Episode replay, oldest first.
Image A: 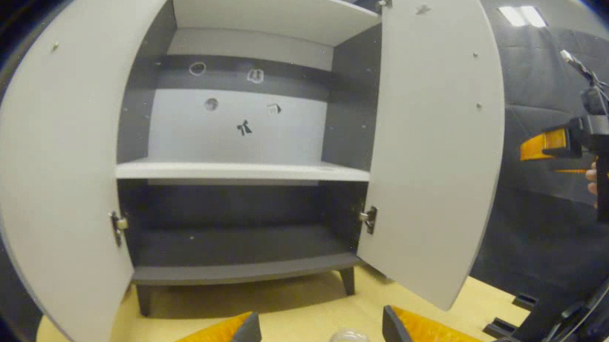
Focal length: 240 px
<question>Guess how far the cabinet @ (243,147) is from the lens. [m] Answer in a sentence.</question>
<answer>It's roughly 0.644 meters from the lens.</answer>
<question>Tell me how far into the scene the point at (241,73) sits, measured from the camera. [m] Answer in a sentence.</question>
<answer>It's 0.609 meters away.</answer>
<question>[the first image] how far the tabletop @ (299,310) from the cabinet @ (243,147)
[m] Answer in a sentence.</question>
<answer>I'd say 0.496 meters.</answer>
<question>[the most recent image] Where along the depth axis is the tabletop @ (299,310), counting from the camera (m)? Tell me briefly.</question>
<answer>Maybe 0.442 meters.</answer>
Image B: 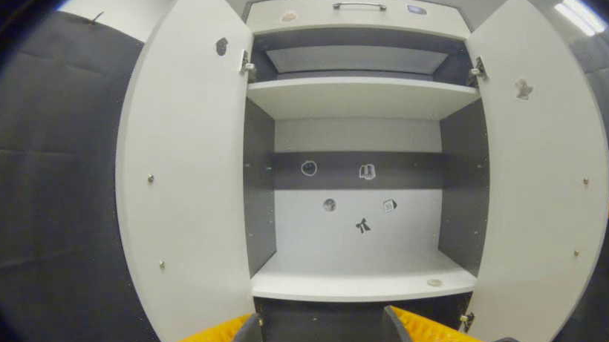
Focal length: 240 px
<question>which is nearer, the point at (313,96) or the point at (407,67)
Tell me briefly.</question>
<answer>Going with the point at (313,96).</answer>
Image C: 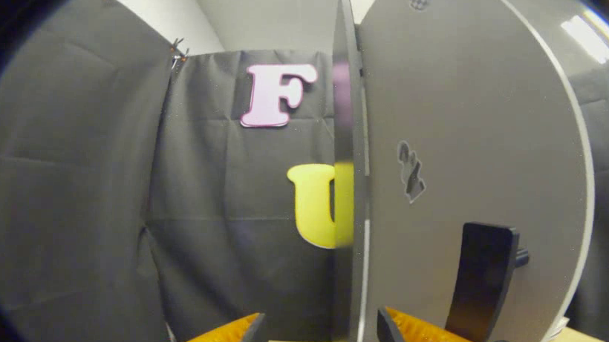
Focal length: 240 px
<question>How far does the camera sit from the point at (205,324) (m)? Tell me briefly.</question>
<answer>Looks like 0.718 meters.</answer>
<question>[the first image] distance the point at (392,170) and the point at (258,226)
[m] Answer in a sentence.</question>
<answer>It's about 0.399 meters.</answer>
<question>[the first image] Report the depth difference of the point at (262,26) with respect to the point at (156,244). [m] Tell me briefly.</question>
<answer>Around 0.123 meters, I think.</answer>
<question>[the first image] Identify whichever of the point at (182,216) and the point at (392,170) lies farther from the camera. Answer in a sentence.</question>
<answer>That's the point at (182,216).</answer>
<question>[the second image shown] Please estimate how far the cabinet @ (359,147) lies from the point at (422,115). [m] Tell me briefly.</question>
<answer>Looks like 0.218 meters.</answer>
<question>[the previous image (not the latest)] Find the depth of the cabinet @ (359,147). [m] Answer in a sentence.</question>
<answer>Its depth is about 0.685 meters.</answer>
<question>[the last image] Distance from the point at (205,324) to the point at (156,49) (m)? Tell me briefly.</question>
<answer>Roughly 1.413 meters in a straight line.</answer>
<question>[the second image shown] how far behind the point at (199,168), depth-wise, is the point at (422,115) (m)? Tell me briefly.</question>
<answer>About 0.319 meters.</answer>
